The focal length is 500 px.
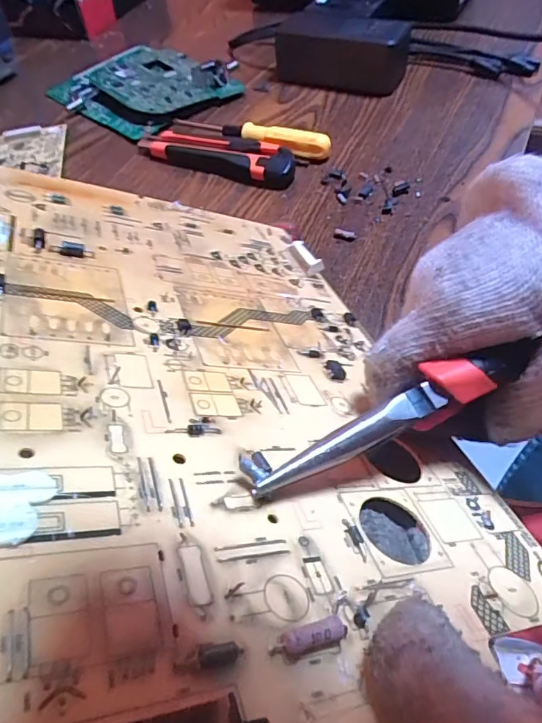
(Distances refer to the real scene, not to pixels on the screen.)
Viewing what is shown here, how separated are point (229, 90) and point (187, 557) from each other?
0.512 metres

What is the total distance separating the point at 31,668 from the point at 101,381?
86mm

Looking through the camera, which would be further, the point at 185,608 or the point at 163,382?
the point at 163,382

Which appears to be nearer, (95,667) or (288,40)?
(95,667)

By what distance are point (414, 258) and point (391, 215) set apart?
0.049m

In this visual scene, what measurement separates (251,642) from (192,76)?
1.845ft

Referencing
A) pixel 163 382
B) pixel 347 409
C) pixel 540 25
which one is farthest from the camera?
pixel 540 25

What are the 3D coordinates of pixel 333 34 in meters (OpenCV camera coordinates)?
(0.061, -0.316, 0.482)

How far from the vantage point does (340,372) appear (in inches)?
8.49

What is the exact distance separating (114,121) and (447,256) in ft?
1.499

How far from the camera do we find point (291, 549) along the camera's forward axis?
0.440 feet

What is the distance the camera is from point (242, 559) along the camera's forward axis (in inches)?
4.97

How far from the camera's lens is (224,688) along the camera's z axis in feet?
0.330

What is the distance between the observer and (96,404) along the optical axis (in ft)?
0.497

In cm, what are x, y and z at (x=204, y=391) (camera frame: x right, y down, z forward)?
(-2.3, 1.0, 17.5)

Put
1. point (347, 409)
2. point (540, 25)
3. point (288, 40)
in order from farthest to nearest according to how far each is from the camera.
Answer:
point (540, 25), point (288, 40), point (347, 409)

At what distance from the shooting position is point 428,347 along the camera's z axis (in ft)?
0.549

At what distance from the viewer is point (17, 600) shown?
10.0 cm

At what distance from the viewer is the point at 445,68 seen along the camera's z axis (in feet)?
1.691

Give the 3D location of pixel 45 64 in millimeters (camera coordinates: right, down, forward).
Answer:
(-289, -381, 640)

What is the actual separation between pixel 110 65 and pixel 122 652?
62.6cm

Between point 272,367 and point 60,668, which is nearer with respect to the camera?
point 60,668

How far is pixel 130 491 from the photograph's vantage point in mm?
131
